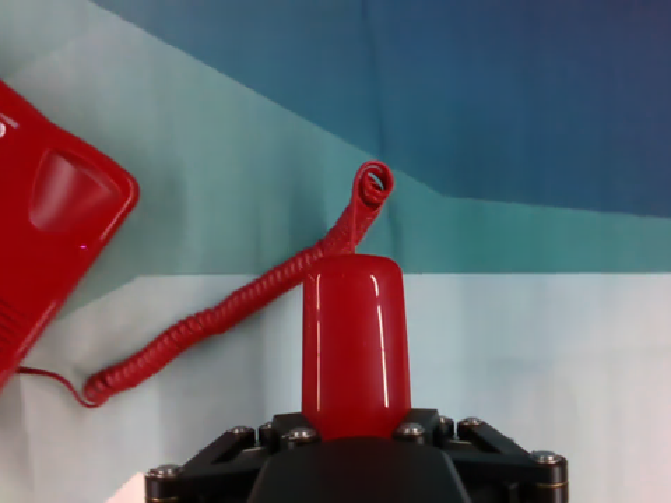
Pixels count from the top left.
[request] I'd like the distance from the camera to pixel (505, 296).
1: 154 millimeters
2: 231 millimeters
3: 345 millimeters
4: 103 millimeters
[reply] 3
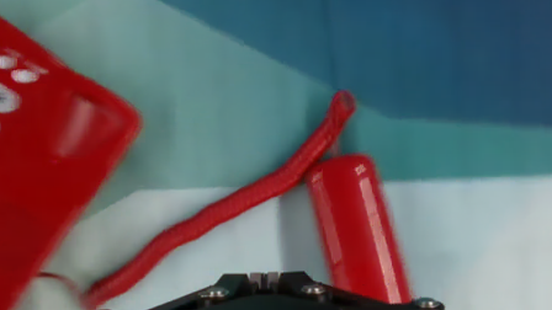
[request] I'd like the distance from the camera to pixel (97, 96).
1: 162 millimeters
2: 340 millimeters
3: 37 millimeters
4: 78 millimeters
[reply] 2
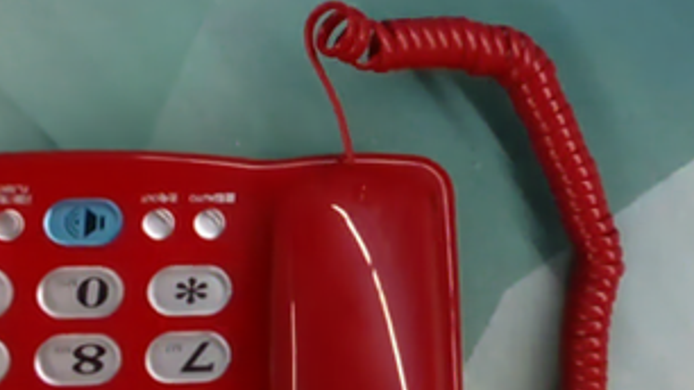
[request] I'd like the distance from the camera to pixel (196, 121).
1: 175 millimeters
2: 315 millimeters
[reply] 2
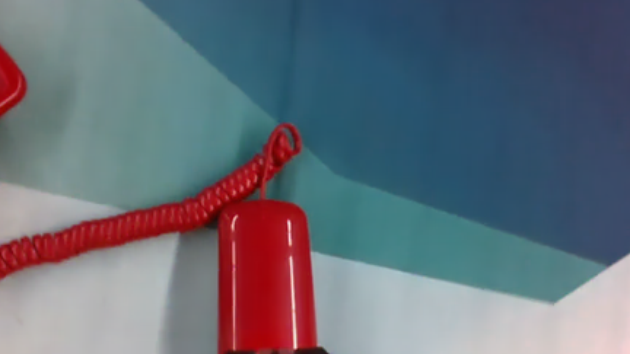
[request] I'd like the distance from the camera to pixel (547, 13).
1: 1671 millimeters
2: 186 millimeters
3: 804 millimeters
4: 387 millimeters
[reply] 4
